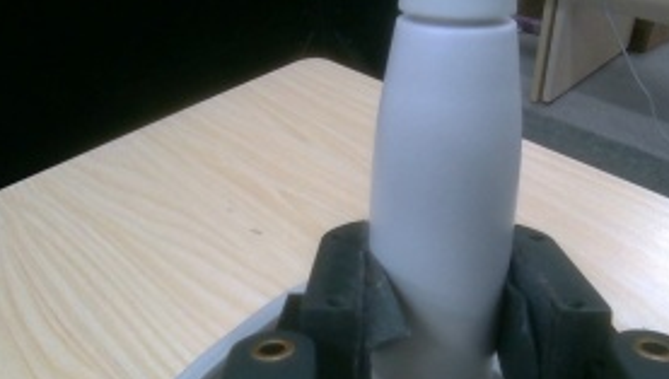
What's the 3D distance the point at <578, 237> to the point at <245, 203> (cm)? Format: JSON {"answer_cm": 22.4}
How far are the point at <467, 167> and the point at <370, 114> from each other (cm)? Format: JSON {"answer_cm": 38.5}
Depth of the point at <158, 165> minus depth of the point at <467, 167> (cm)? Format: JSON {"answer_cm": 34.7}
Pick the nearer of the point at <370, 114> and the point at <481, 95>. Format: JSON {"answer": "point at <481, 95>"}
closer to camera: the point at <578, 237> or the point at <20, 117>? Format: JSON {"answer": "point at <578, 237>"}
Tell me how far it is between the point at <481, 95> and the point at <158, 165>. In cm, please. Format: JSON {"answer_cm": 38.3}
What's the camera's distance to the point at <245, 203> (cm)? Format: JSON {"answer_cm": 37.5}
